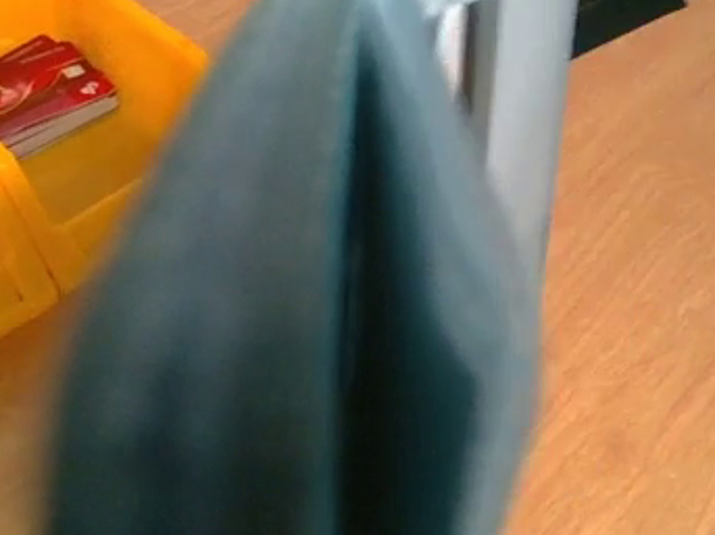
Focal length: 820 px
Relative to the camera, the point at (46, 225) sits at a depth of 35.3 centimetres.
The range from the camera to the point at (605, 513) is 37.5 centimetres.
Along the camera's viewing axis, the point at (74, 5) is 44.5 centimetres out.
The depth at the point at (711, 167) is 52.4 centimetres.
The point at (65, 190) sits 43.2 centimetres from the camera.
A straight line from the point at (605, 513) to the point at (65, 190) would be 31.3 centimetres long.
